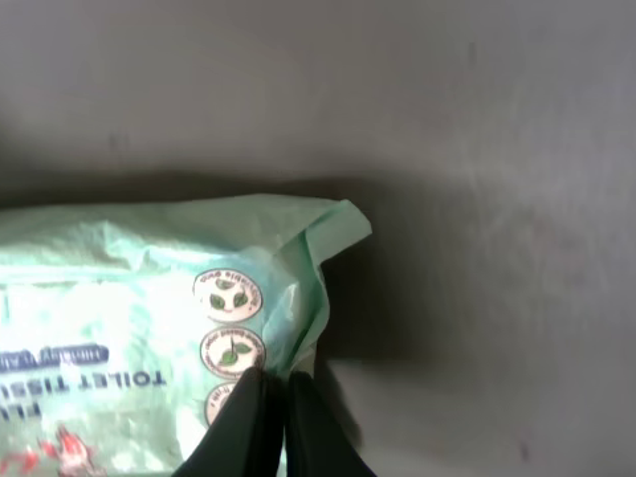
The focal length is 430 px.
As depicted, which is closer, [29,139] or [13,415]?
[13,415]

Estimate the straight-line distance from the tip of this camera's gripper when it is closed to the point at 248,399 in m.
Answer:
0.020

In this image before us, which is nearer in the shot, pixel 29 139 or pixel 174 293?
pixel 174 293

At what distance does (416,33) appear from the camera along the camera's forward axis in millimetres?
109

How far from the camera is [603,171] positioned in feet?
0.378

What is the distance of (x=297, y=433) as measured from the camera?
66 mm

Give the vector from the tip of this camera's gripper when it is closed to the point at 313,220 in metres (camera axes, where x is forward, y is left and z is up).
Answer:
(0.004, -0.009, 0.038)

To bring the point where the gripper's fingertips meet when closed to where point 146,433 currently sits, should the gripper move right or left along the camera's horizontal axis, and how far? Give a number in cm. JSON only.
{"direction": "left", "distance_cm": 3.2}

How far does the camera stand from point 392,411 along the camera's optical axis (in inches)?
5.42

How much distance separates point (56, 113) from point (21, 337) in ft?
0.202

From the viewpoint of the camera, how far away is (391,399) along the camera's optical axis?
5.38 inches

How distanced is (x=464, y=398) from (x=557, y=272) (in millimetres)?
46

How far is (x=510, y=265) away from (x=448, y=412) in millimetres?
50

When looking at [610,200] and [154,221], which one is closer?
[154,221]

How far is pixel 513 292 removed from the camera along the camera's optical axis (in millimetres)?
125

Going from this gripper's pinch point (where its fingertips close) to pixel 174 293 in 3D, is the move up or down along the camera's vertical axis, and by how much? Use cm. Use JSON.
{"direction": "up", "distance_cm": 2.2}

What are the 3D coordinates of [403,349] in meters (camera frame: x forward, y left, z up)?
(0.132, -0.025, -0.033)

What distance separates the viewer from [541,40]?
109mm

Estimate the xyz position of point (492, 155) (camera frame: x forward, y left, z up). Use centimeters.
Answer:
(11.5, -4.5, 2.1)

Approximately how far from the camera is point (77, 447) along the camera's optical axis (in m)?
0.099

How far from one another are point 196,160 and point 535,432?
0.129m

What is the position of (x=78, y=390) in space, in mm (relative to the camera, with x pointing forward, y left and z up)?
(96, 56, -36)

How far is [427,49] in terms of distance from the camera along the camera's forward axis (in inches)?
4.33
